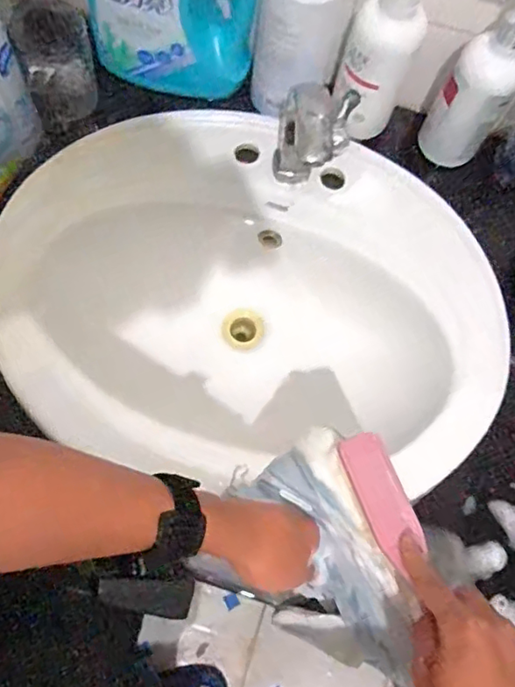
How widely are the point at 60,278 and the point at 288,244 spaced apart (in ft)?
0.86

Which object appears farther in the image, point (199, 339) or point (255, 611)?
point (255, 611)

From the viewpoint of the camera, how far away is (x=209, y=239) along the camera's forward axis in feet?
2.18

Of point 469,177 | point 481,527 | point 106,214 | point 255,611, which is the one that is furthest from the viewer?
point 255,611

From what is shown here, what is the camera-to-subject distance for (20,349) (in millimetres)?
551

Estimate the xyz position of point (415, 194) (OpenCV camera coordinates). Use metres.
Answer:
(0.169, -0.160, 0.630)

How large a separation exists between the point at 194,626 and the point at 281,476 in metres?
0.85

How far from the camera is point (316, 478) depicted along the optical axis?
47.8cm

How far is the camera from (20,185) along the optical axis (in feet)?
2.00

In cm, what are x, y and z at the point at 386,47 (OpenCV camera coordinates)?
(12.3, -28.4, 57.0)

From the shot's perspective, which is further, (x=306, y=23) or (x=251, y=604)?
(x=251, y=604)

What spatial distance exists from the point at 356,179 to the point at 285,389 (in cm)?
25.8

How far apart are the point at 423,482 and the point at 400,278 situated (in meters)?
0.22

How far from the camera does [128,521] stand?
0.35m

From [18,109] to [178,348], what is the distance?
315 millimetres

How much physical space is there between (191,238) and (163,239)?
33 millimetres

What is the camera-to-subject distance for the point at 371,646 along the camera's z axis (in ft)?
1.52

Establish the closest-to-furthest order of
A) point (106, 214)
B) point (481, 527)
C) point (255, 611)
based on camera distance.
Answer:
1. point (481, 527)
2. point (106, 214)
3. point (255, 611)

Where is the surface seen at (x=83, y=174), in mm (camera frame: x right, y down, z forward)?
(-190, -183, 619)

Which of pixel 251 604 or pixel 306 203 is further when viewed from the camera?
pixel 251 604

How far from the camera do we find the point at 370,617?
45.5 centimetres

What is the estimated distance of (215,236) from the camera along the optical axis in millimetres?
662

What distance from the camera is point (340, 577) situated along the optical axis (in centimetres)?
48.3
